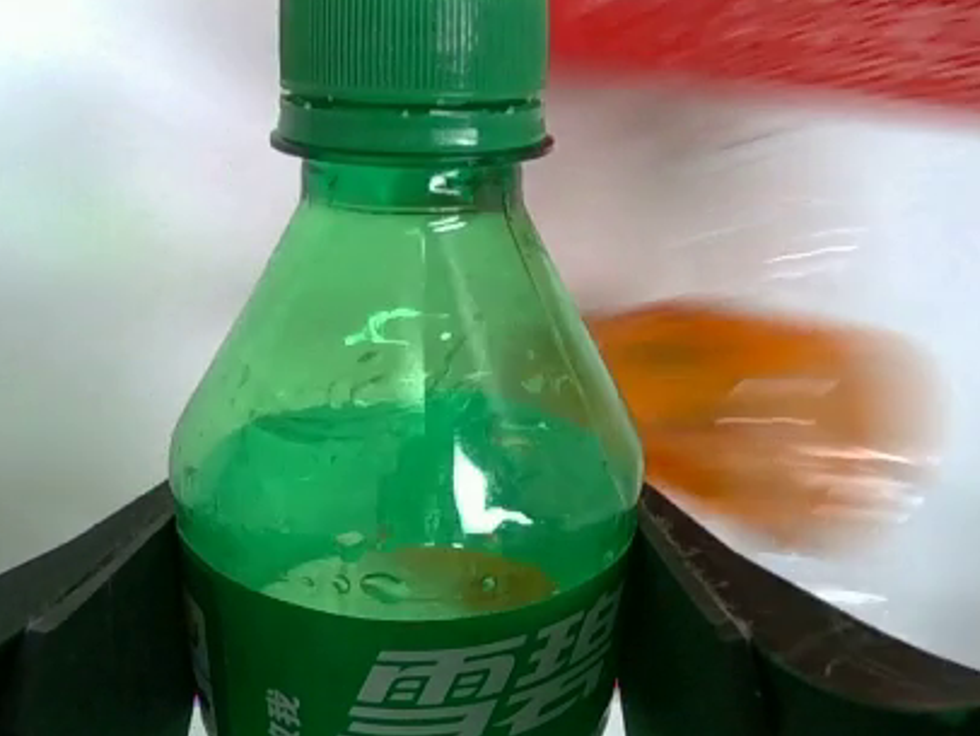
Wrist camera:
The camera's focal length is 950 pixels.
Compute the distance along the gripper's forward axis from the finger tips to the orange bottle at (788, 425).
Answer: 8.9 cm
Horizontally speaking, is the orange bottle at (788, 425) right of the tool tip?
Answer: Yes
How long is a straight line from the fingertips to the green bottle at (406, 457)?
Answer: 5.9 cm
